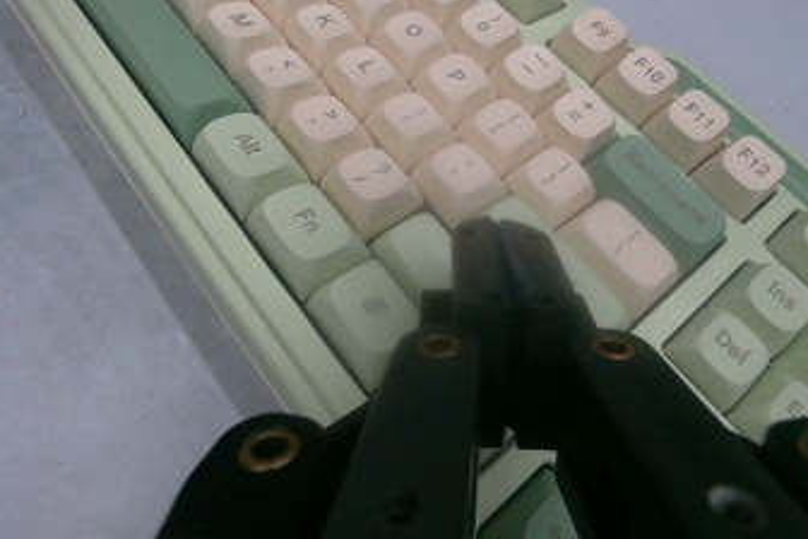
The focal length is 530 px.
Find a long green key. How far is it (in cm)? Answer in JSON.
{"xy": [191, 92], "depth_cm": 11.9}
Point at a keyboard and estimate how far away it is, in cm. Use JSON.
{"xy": [337, 104], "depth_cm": 12.5}
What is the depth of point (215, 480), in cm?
5.4
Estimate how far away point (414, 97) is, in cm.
13.2
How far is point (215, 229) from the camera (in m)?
0.111
